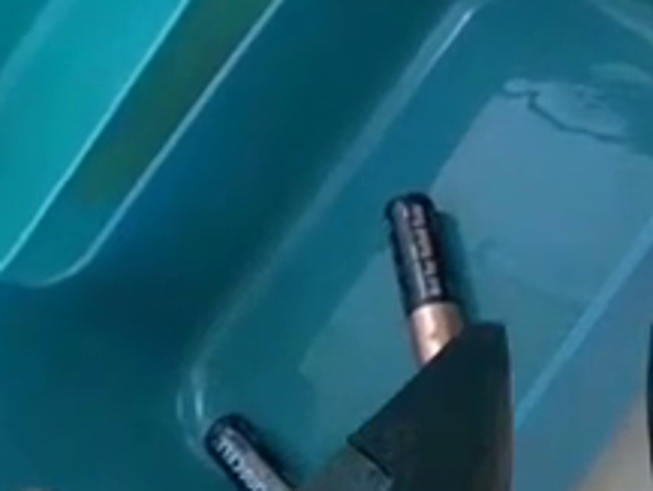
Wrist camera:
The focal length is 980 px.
<question>nearer the camera? point (x=4, y=155) or point (x=395, y=233)
Tell me briefly.</question>
<answer>The nearer one is point (x=395, y=233).</answer>
<question>how far between point (x=4, y=155) and point (x=179, y=64)
In inches, please. Tell me briefly.</question>
<answer>roughly 5.0 inches</answer>
<question>depth of point (x=645, y=22)
In inches, please. Tell me briefly.</question>
<answer>Close to 9.9 inches.</answer>
<question>How much distance separates the camera from point (x=100, y=369)? In inches, please. Tell me briefly.</question>
<answer>10.9 inches or so.</answer>
